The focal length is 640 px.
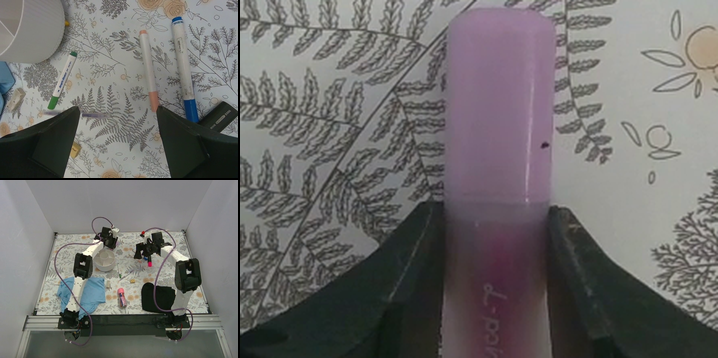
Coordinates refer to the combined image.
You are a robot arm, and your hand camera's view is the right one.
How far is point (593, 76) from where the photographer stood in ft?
0.49

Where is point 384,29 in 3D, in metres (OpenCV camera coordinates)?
(-0.022, -0.035, 0.149)

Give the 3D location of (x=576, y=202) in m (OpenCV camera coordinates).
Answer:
(0.024, 0.006, 0.154)

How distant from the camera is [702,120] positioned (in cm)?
15.1

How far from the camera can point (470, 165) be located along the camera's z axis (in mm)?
138

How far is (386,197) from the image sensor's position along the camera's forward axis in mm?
154

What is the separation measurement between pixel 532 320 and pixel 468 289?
0.02m

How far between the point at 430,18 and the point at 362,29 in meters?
0.02

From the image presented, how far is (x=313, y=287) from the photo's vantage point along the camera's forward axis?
0.515 feet

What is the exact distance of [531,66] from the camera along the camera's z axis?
0.445 feet

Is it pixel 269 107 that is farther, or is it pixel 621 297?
pixel 269 107

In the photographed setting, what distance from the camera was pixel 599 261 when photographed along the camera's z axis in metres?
0.10

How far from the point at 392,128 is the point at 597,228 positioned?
0.06m

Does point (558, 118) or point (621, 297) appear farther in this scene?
point (558, 118)

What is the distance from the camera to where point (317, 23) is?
14.9 centimetres

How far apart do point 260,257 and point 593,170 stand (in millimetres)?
83
